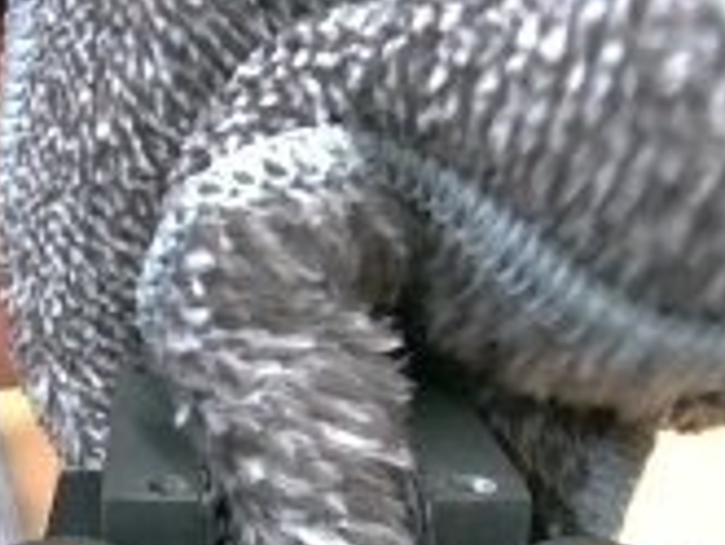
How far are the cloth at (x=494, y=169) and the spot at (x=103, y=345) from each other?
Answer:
~4.4 cm
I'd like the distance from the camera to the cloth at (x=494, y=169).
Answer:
~7.8 cm
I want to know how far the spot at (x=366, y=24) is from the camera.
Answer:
~7.9 cm
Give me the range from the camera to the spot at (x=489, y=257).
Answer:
~8.2 cm
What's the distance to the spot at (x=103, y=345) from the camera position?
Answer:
~9.6 cm
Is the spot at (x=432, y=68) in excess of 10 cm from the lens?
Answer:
No
